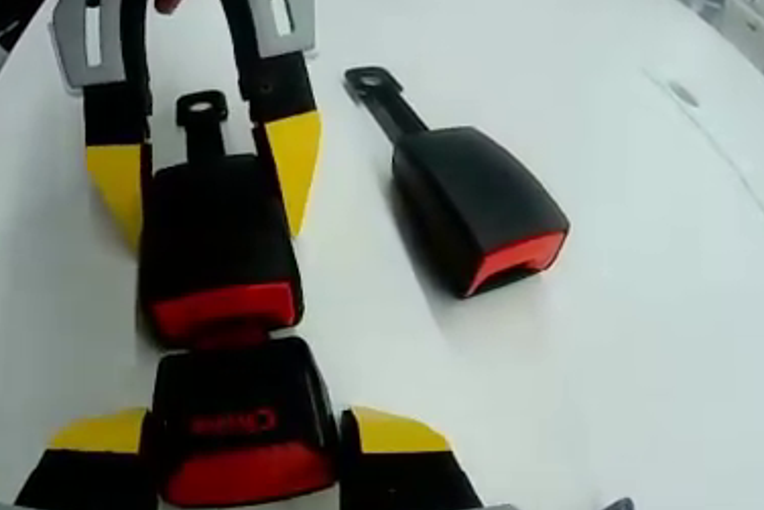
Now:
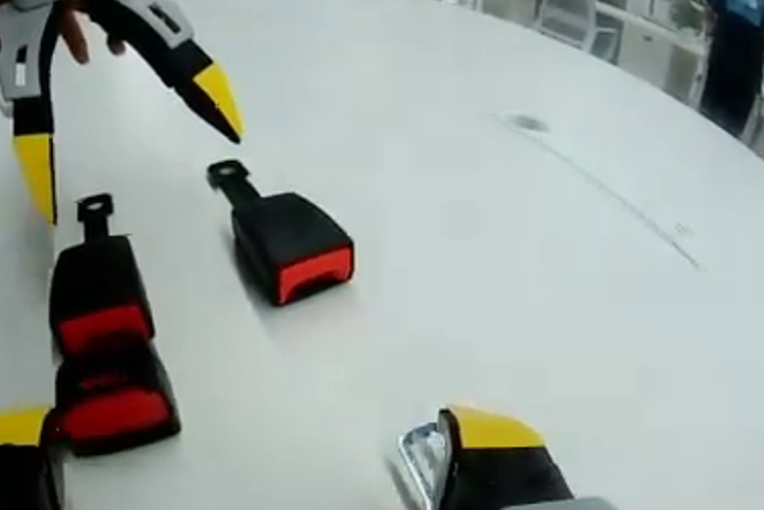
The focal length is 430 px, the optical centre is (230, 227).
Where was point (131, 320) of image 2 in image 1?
[274, 301]
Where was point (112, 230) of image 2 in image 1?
[229, 146]
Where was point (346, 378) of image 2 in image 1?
[535, 407]
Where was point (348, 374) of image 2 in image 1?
[537, 402]
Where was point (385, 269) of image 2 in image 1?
[575, 253]
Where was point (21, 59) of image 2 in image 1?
moved
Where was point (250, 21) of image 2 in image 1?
out of view
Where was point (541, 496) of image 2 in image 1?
on the gripper
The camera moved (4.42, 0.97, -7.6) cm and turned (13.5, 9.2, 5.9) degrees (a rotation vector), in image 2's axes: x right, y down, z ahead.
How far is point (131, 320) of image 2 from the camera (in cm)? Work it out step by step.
Same point in image 1: (274, 301)
Lens distortion: small
Without the rotation = (274, 301) rotated by (-13.5, -9.2, -5.9) degrees = (219, 409)
Disparity in y = 409 - 320 = 89 px
Pixels from centre = 409 - 227 = 182 px
Depth = (focal length * move down - pixels from centre * move ahead) / disparity = (430 * 0.97 - 182 * (-7.6)) / 89 = (417.1 - (-1383.2)) / 89 = 1800.3 / 89 = 20.2 cm
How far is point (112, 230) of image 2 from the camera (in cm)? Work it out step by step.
Same point in image 1: (229, 146)
Lens distortion: small
Without the rotation = (229, 146) rotated by (-13.5, -9.2, -5.9) degrees = (157, 252)
Disparity in x = 157 - 112 = 45 px
Pixels from centre = 157 - 230 = -73 px
Depth = (focal length * move right - pixels from centre * move ahead) / disparity = (430 * 4.42 - (-73) * (-7.6)) / 45 = (1900.6 - 554.8) / 45 = 1345.8 / 45 = 29.9 cm
